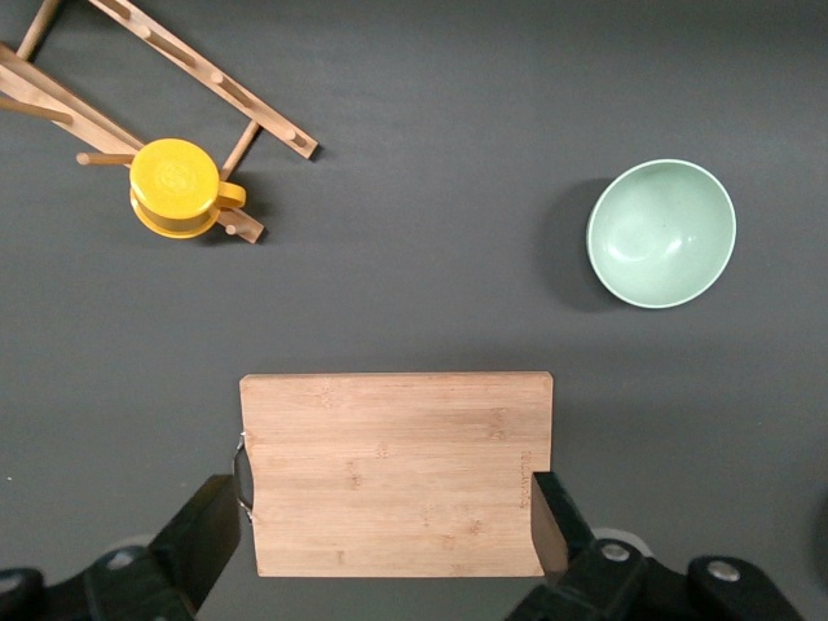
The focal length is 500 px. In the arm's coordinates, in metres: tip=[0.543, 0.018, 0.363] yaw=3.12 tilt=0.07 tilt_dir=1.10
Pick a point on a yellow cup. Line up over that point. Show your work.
Yellow cup: at (179, 193)
Going straight down, the gripper lands at: (419, 321)
Gap right in the image ≈ -0.190 m
Gap up in the image ≈ 0.127 m
Image right, in the arm's axes = (cos(yaw), sin(yaw)) = (cos(3.12), sin(3.12)) = (-1.000, 0.022)
Image up, in the arm's axes = (-sin(yaw), cos(yaw)) = (-0.022, -1.000)
Move = gap right × image right + gap up × image up = -0.190 × (-1.000, 0.022) + 0.127 × (-0.022, -1.000) = (0.187, -0.131) m
Target = tip + move = (0.543, 0.018) + (0.187, -0.131) = (0.730, -0.113) m
Distance to move = √(0.187² + (-0.131)²) = 0.228 m
Lined up already (within 0.02 m)? 0.228 ≥ 0.02, so no
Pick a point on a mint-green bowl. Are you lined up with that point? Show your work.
Mint-green bowl: at (663, 223)
Going straight down, the gripper lands at: (419, 321)
Gap right in the image ≈ 0.242 m
Gap up in the image ≈ 0.097 m
Image right, in the arm's axes = (cos(yaw), sin(yaw)) = (cos(3.12), sin(3.12)) = (-1.000, 0.022)
Image up, in the arm's axes = (-sin(yaw), cos(yaw)) = (-0.022, -1.000)
Move = gap right × image right + gap up × image up = 0.242 × (-1.000, 0.022) + 0.097 × (-0.022, -1.000) = (-0.244, -0.092) m
Target = tip + move = (0.543, 0.018) + (-0.244, -0.092) = (0.299, -0.074) m
Distance to move = √((-0.244)² + (-0.092)²) = 0.261 m
Lined up (within 0.02 m)? 0.261 ≥ 0.02, so no
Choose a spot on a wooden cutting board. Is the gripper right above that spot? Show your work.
Wooden cutting board: at (395, 475)
Going straight down, the gripper lands at: (419, 321)
Gap right in the image ≈ -0.029 m
Gap up in the image ≈ -0.169 m
Image right, in the arm's axes = (cos(yaw), sin(yaw)) = (cos(3.12), sin(3.12)) = (-1.000, 0.022)
Image up, in the arm's axes = (-sin(yaw), cos(yaw)) = (-0.022, -1.000)
Move = gap right × image right + gap up × image up = -0.029 × (-1.000, 0.022) + (-0.169) × (-0.022, -1.000) = (0.033, 0.168) m
Target = tip + move = (0.543, 0.018) + (0.033, 0.168) = (0.576, 0.186) m
Distance to move = √(0.033² + 0.168²) = 0.171 m
Lined up (within 0.02 m)? 0.171 ≥ 0.02, so no
